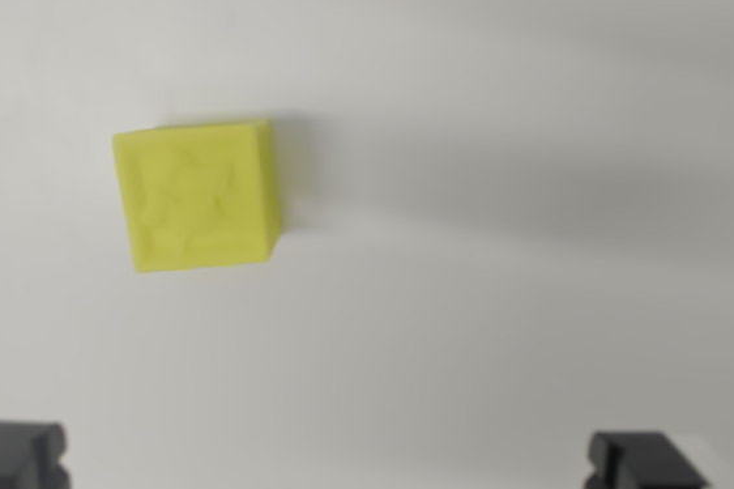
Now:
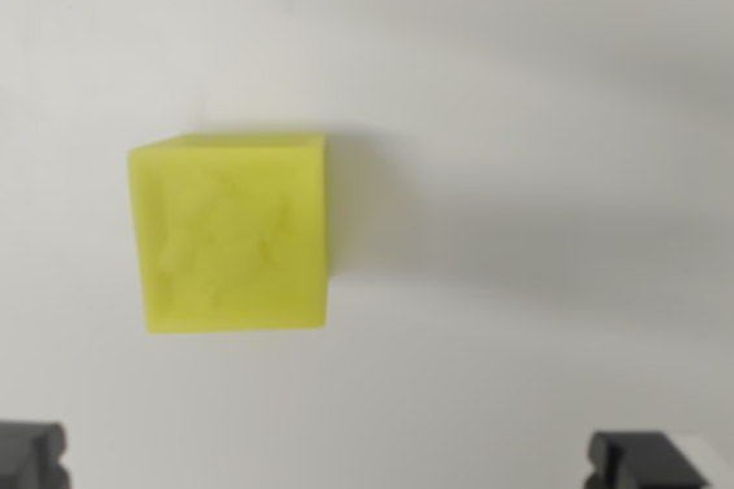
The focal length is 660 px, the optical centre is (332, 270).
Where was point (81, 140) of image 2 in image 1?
[80, 135]
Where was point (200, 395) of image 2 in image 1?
[187, 336]
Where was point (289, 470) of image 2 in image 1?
[263, 394]
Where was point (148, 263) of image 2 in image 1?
[133, 220]
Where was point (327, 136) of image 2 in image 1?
[271, 119]
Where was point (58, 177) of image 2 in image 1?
[64, 166]
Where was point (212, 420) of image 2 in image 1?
[198, 356]
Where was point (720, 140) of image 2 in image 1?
[580, 103]
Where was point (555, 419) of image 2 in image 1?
[474, 338]
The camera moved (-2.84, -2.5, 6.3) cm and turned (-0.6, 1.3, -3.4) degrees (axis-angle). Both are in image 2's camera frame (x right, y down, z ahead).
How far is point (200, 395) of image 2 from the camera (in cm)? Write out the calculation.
Match in image 1: (187, 336)
Lens distortion: small
With the camera's turn undone = (187, 336) rotated by (0.6, -1.3, 3.4) degrees = (168, 320)
Disparity in y = 320 - 395 = -75 px
Pixels from centre = 320 - 270 = 50 px
Depth = (focal length * move down - pixels from centre * move ahead) / disparity = (660 * (-2.5) - 50 * 6.3) / (-75) = (-1650 - 315) / (-75) = -1965 / (-75) = 26.2 cm
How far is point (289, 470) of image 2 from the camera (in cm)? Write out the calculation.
Match in image 1: (263, 394)
Lens distortion: small
With the camera's turn undone = (263, 394) rotated by (0.6, -1.3, 3.4) degrees = (241, 382)
Disparity in y = 382 - 470 = -88 px
Pixels from centre = 382 - 270 = 112 px
Depth = (focal length * move down - pixels from centre * move ahead) / disparity = (660 * (-2.5) - 112 * 6.3) / (-88) = (-1650 - 705.6) / (-88) = -2355.6 / (-88) = 26.8 cm
